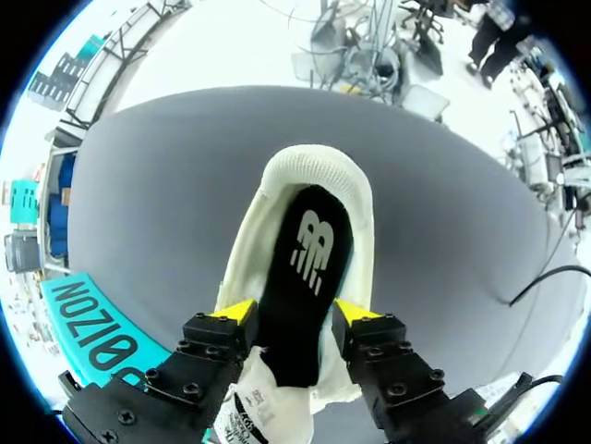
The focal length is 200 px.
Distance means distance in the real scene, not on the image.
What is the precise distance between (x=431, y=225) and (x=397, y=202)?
48mm

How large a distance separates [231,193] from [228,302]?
0.384 feet

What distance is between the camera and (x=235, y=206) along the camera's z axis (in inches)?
7.55

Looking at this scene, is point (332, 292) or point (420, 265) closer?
point (332, 292)

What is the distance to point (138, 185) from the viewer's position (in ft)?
0.694

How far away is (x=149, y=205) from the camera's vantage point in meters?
0.208

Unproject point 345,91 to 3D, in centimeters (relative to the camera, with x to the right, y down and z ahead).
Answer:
(24.2, -66.7, 76.8)

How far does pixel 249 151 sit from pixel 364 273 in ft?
0.528

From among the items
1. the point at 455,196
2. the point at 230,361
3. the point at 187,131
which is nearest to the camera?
the point at 230,361

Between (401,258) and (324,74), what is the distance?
89.9 cm

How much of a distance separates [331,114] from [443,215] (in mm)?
161

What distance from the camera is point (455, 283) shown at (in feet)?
0.540

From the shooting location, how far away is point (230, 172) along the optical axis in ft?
0.631

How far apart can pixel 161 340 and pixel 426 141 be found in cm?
45.5

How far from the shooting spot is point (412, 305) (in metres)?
0.172

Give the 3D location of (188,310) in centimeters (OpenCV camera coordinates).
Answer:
(-13.5, 10.5, 20.3)

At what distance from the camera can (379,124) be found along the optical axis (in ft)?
0.569

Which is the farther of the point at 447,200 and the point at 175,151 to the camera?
the point at 175,151

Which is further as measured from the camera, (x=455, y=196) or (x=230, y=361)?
(x=455, y=196)

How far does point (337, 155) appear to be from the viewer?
0.096m

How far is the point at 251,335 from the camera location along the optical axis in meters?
0.096

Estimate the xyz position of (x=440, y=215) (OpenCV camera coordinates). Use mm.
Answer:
(153, -12, 167)

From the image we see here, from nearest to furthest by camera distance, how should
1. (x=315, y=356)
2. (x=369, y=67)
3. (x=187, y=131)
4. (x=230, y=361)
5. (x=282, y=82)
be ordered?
(x=230, y=361)
(x=315, y=356)
(x=187, y=131)
(x=369, y=67)
(x=282, y=82)
